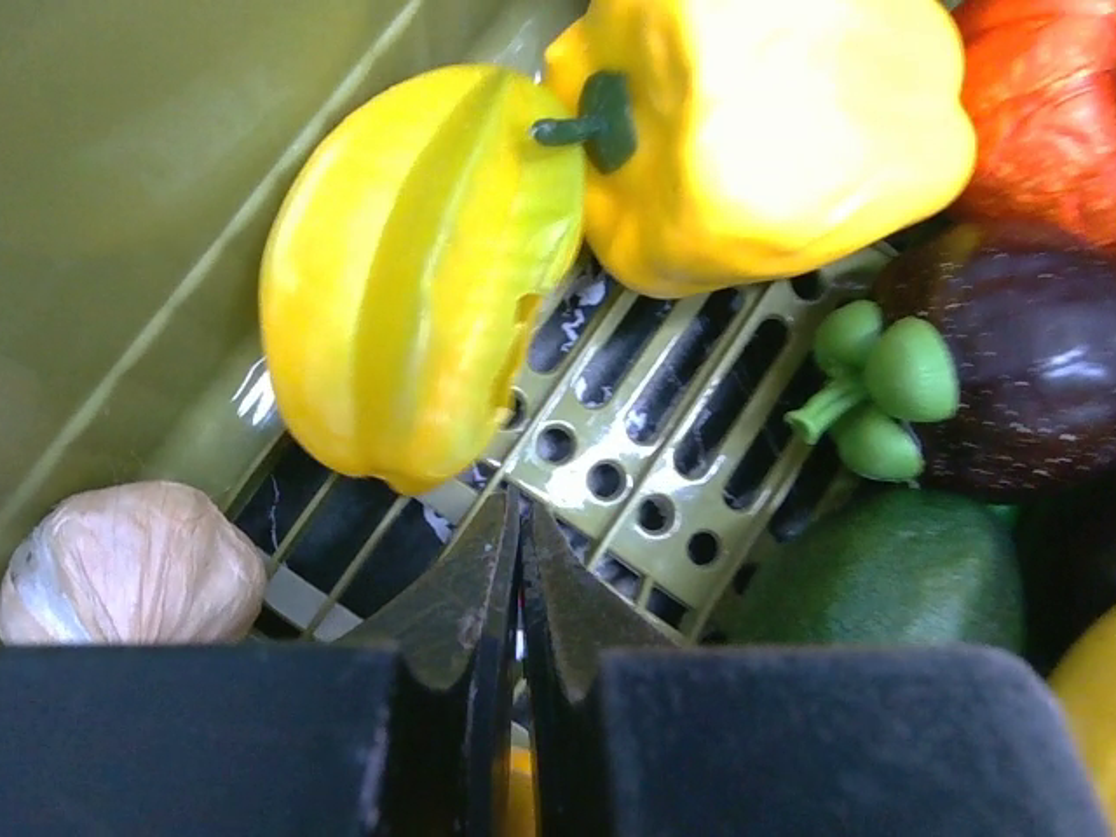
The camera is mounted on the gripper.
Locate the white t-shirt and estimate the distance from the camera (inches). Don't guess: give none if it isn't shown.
none
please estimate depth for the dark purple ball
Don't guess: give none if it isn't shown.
I'd say 5.8 inches.
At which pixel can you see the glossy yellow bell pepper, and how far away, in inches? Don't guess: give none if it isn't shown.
(780, 122), 5.4 inches
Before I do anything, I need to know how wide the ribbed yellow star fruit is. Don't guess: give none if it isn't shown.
That'd be about 2.2 inches.
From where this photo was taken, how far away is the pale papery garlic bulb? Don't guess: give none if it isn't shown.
It's roughly 5.6 inches from the lens.
